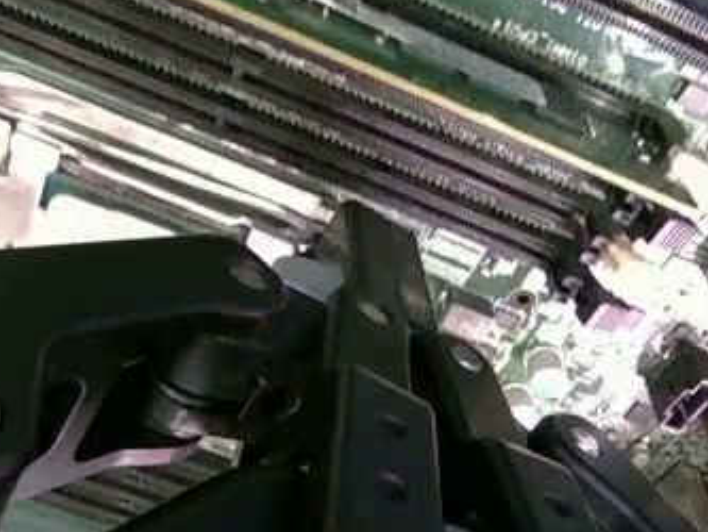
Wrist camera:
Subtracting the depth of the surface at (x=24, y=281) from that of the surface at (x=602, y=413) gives 11.2 centimeters.
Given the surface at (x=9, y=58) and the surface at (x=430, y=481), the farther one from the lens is the surface at (x=9, y=58).
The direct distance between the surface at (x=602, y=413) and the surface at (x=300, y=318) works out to 10.8 centimeters.
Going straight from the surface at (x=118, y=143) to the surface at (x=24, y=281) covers 8.1 centimeters.
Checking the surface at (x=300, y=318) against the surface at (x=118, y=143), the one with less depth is the surface at (x=300, y=318).
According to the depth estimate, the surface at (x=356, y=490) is 7.7 centimeters from the camera.
